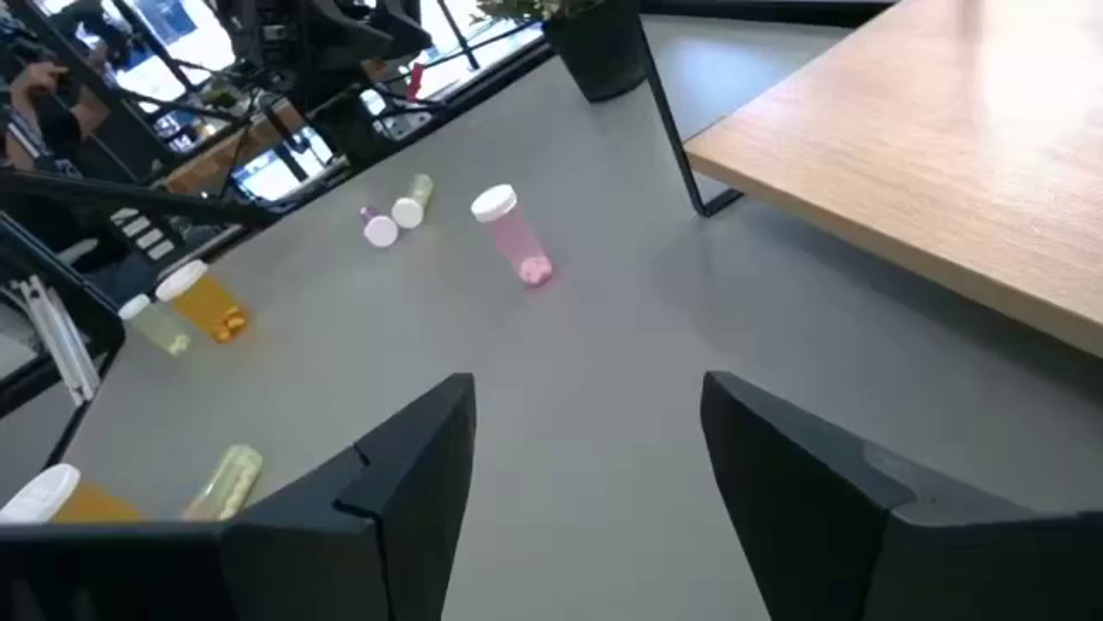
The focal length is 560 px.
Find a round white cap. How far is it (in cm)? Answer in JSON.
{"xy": [178, 283], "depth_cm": 50.3}
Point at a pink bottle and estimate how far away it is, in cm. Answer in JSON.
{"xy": [495, 209], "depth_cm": 31.6}
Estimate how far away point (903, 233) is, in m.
0.196
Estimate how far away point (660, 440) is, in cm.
23.5
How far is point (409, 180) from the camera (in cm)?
60.5
